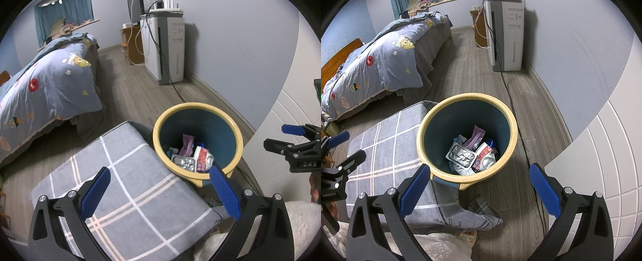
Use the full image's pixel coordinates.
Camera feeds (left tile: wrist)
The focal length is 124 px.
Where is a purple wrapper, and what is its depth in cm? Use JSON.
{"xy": [187, 143], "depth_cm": 47.4}
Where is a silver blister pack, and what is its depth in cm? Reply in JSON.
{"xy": [184, 162], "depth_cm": 43.0}
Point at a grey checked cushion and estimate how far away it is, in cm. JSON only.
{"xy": [128, 188], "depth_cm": 27.5}
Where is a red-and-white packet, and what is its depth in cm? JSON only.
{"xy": [203, 158], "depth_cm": 43.7}
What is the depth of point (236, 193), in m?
0.064
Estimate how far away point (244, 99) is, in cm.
55.6
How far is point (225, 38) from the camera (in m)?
0.462
